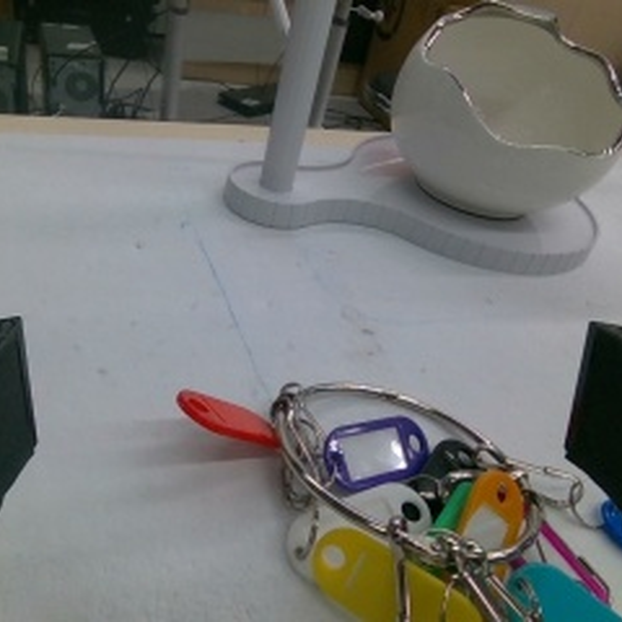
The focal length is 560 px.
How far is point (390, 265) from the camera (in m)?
0.31
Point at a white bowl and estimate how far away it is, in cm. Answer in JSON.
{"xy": [511, 107], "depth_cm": 38.4}
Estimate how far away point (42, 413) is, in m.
0.20
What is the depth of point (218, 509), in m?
0.18
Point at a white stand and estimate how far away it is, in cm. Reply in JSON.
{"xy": [364, 190], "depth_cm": 34.9}
